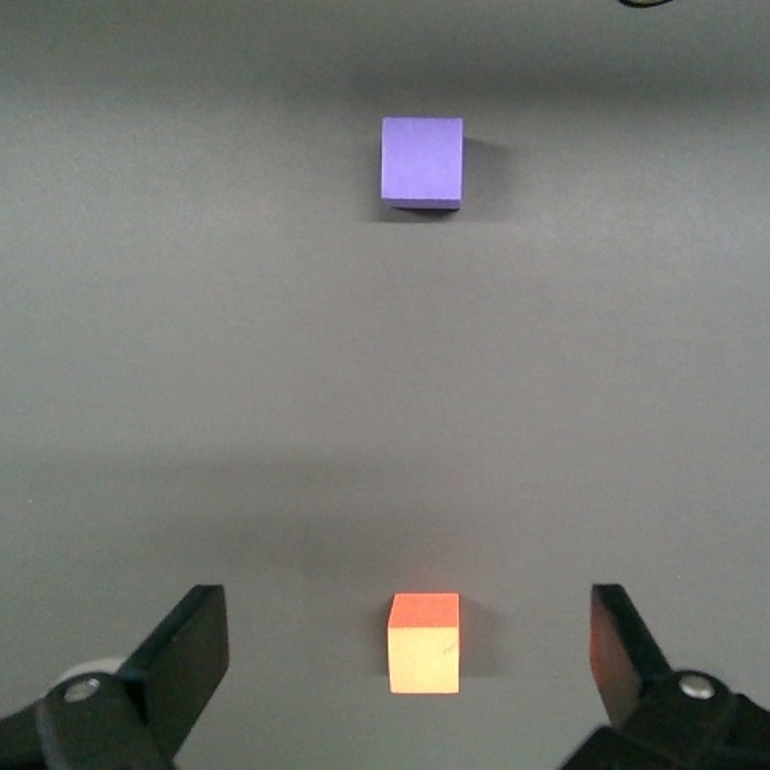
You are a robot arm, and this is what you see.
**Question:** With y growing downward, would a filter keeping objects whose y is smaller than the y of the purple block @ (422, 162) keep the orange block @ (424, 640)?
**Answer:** no

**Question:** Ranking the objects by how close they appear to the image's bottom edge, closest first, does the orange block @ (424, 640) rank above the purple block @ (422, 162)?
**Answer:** yes

